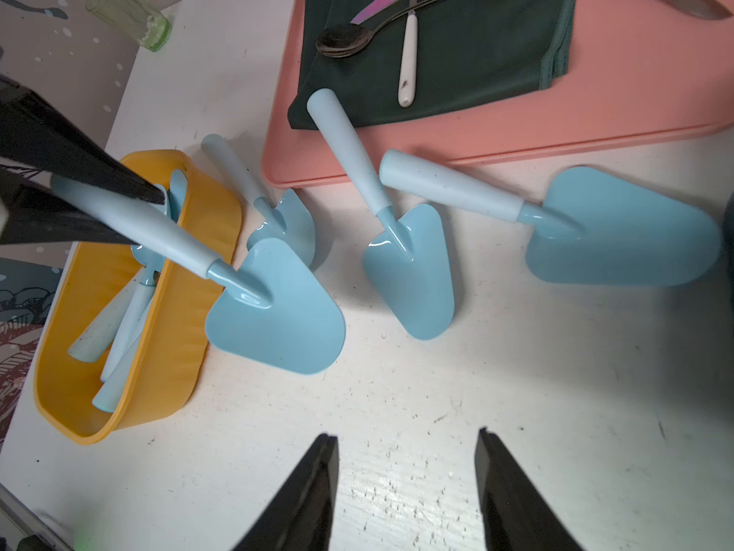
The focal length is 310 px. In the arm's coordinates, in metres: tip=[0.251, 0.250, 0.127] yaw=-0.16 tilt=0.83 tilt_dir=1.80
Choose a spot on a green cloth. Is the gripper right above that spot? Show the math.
Green cloth: pixel (495, 47)
Where the gripper would land: (475, 407)
Offset right in the image ≈ 0.034 m
Offset up in the image ≈ 0.251 m
Image right, in the arm's axes = (cos(yaw), sin(yaw)) = (cos(-0.16), sin(-0.16)) = (0.987, -0.159)
Image up, in the arm's axes = (-sin(yaw), cos(yaw)) = (0.159, 0.987)
Move = offset right · image right + offset up · image up = 0.034 · (0.987, -0.159) + 0.251 · (0.159, 0.987) = (0.073, 0.242) m
Goal = tip + move = (0.251, 0.250) + (0.073, 0.242) = (0.324, 0.492) m
Length of the move = √(0.073² + 0.242²) = 0.253 m
Lined up (within 0.02 m)? 0.253 ≥ 0.02, so no
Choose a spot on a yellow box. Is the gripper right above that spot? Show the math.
Yellow box: pixel (161, 381)
Where the gripper would land: (475, 407)
Offset right in the image ≈ -0.257 m
Offset up in the image ≈ 0.011 m
Image right, in the arm's axes = (cos(yaw), sin(yaw)) = (cos(-0.16), sin(-0.16)) = (0.987, -0.159)
Image up, in the arm's axes = (-sin(yaw), cos(yaw)) = (0.159, 0.987)
Move = offset right · image right + offset up · image up = -0.257 · (0.987, -0.159) + 0.011 · (0.159, 0.987) = (-0.252, 0.052) m
Goal = tip + move = (0.251, 0.250) + (-0.252, 0.052) = (-0.001, 0.302) m
Length of the move = √((-0.252)² + 0.052²) = 0.257 m
Lined up (within 0.02 m)? 0.257 ≥ 0.02, so no
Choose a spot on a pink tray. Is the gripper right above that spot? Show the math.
Pink tray: pixel (669, 75)
Where the gripper would land: (475, 407)
Offset right in the image ≈ 0.135 m
Offset up in the image ≈ 0.190 m
Image right, in the arm's axes = (cos(yaw), sin(yaw)) = (cos(-0.16), sin(-0.16)) = (0.987, -0.159)
Image up, in the arm's axes = (-sin(yaw), cos(yaw)) = (0.159, 0.987)
Move = offset right · image right + offset up · image up = 0.135 · (0.987, -0.159) + 0.190 · (0.159, 0.987) = (0.163, 0.166) m
Goal = tip + move = (0.251, 0.250) + (0.163, 0.166) = (0.414, 0.416) m
Length of the move = √(0.163² + 0.166²) = 0.233 m
Lined up (within 0.02 m)? 0.233 ≥ 0.02, so no
